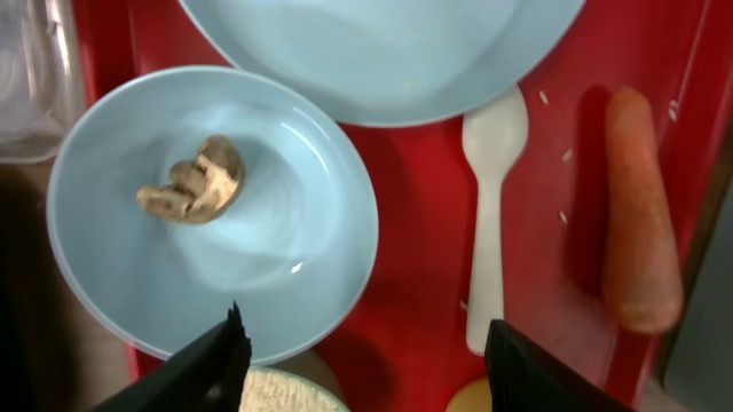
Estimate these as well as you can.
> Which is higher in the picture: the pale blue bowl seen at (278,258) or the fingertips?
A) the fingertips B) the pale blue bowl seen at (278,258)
B) the pale blue bowl seen at (278,258)
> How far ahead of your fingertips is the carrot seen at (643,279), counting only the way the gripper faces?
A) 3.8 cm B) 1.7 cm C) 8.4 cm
C) 8.4 cm
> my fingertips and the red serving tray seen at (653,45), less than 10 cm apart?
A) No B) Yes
A) No
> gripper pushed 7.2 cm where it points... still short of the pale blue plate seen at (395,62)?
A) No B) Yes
B) Yes
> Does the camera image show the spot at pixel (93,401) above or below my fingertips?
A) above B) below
B) below
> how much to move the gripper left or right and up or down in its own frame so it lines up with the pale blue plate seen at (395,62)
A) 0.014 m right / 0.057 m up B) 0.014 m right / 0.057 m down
A) 0.014 m right / 0.057 m up
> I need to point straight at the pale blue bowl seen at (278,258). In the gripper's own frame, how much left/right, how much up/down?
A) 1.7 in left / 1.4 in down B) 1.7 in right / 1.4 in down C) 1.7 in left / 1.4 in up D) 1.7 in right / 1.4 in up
A) 1.7 in left / 1.4 in down
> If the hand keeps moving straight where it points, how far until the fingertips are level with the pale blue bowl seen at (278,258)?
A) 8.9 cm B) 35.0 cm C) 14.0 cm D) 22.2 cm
A) 8.9 cm
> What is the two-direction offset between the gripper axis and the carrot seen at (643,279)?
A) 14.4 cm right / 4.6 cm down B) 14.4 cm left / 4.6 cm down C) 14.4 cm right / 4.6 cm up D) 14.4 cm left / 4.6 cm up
A) 14.4 cm right / 4.6 cm down
